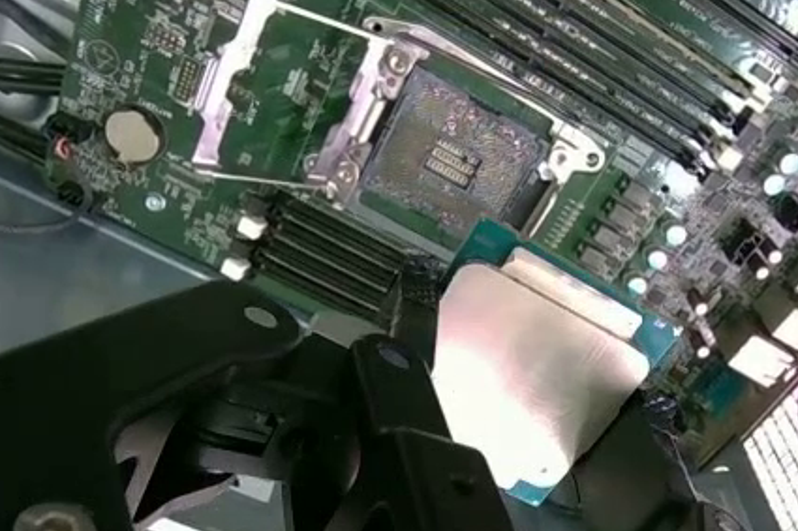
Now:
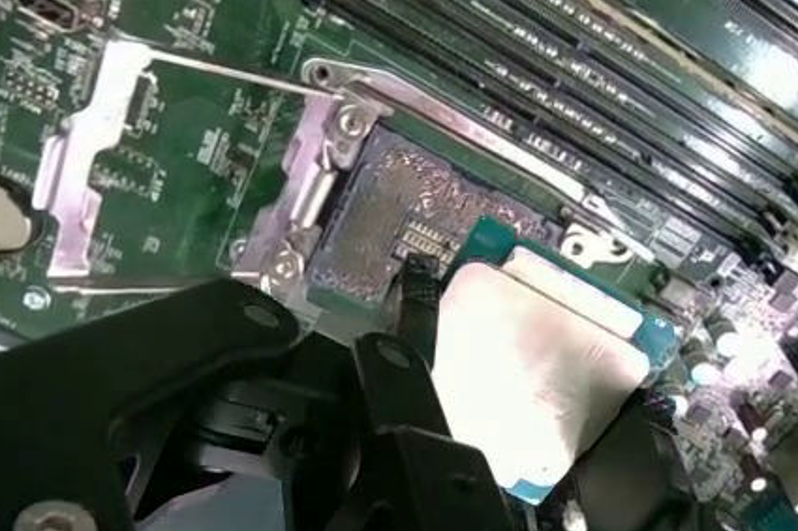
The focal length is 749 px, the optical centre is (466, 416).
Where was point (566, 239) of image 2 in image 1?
[553, 152]
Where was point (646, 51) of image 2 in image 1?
[608, 10]
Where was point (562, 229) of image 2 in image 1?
[550, 145]
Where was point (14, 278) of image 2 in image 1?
[138, 186]
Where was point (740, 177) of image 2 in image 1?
[679, 104]
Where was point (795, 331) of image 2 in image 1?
[726, 227]
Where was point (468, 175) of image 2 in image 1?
[481, 103]
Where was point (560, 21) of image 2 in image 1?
out of view
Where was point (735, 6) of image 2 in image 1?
out of view
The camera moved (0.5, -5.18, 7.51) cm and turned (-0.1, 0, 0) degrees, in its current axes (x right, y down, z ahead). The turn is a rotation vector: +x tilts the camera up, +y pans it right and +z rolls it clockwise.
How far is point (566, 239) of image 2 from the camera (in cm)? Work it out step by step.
In image 1: (553, 152)
Lens distortion: small
Without the rotation = (553, 152) rotated by (0.1, 0, 0) degrees = (553, 151)
Shift in y = 151 - 239 = -88 px
Pixels from centre = 151 - 416 = -265 px
Depth = (focal length * move down - pixels from centre * move ahead) / shift = (749 * (-5.18) - (-265) * 7.51) / (-88) = (-3879.82 - (-1990.15)) / (-88) = -1889.67 / (-88) = 21.5 cm
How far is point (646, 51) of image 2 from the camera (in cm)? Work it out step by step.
In image 1: (608, 10)
Lens distortion: small
Without the rotation = (608, 10) rotated by (0.1, 0, 0) degrees = (608, 8)
Shift in y = 8 - 51 = -43 px
Pixels from centre = 8 - 416 = -408 px
Depth = (focal length * move down - pixels from centre * move ahead) / shift = (749 * (-5.18) - (-408) * 7.51) / (-43) = (-3879.82 - (-3064.08)) / (-43) = -815.74 / (-43) = 19.0 cm
